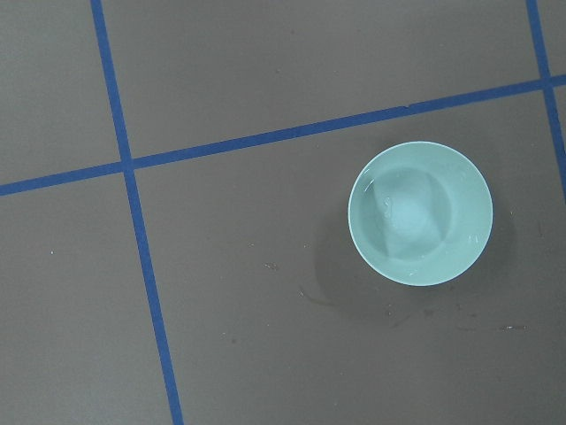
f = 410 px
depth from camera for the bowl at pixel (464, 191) approx. 36.7 centimeters
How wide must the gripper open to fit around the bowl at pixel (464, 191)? approx. 12.1 centimeters
